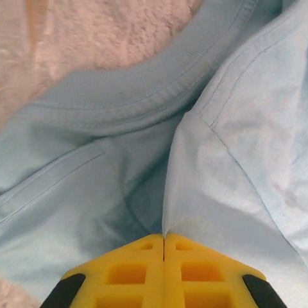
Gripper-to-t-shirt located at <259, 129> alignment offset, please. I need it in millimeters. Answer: 55 mm to the right and 23 mm up
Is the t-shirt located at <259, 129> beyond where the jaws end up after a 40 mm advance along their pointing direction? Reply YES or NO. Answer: YES
